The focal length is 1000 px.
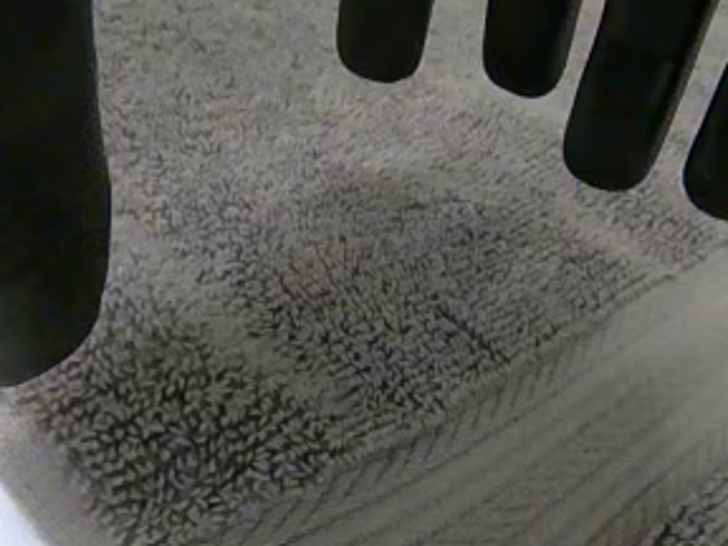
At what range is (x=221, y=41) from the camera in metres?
0.24

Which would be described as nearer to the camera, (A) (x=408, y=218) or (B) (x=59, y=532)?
(B) (x=59, y=532)

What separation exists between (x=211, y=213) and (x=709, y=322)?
4.07 inches

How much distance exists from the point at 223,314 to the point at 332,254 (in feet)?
0.10

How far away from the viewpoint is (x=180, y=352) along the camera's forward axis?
153mm

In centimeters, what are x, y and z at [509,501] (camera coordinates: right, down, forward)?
(2.2, 3.4, 14.8)

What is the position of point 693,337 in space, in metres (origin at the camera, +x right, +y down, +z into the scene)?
(0.066, 0.013, 0.198)

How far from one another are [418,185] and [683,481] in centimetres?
8.4

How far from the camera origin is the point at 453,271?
0.628 ft

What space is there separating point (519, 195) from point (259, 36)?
0.258 feet

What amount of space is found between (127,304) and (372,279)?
0.150 ft

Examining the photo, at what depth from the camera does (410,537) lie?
0.450 ft

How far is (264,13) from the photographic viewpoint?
26.2cm

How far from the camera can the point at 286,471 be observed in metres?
0.14

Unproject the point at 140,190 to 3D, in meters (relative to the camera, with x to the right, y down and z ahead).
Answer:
(-0.041, -0.015, 0.184)

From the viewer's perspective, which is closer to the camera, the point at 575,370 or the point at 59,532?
the point at 59,532

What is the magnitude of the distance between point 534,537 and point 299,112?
11.7 centimetres

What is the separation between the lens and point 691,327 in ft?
0.66

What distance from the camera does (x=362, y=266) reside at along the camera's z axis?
18.4 centimetres

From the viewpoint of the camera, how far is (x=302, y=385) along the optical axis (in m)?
0.15
